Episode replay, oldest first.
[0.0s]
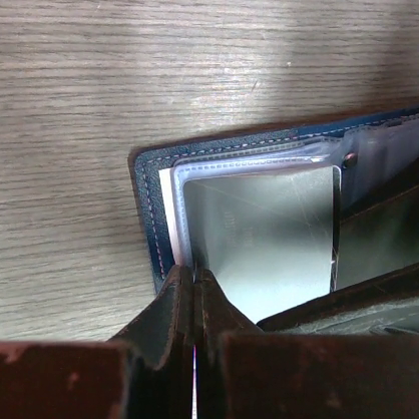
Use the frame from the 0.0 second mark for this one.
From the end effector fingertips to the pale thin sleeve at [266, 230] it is 3.1 centimeters.
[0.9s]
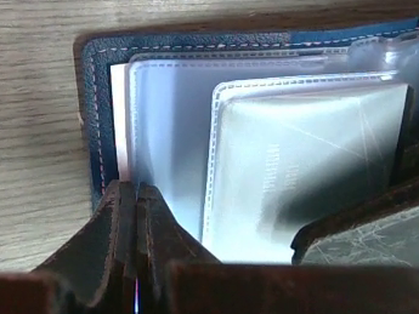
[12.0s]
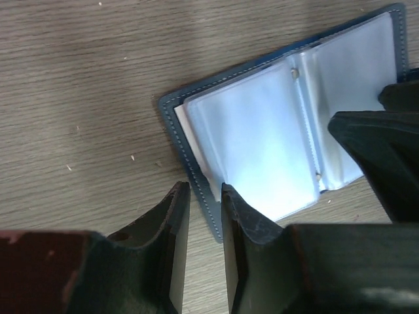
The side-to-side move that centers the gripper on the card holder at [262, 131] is 3.4 centimeters to the right.
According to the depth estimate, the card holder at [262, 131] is 15.1 centimeters from the camera.
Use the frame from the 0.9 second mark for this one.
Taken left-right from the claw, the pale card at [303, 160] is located 5.1 centimeters to the right.
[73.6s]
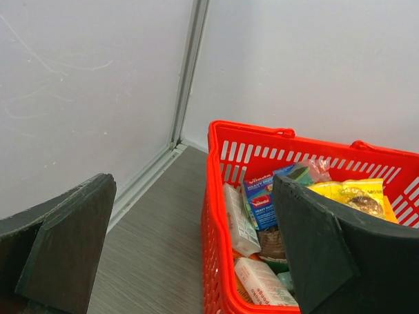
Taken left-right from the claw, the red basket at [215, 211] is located 2.3 centimeters to the right.
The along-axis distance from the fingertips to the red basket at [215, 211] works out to 6.3 centimeters.
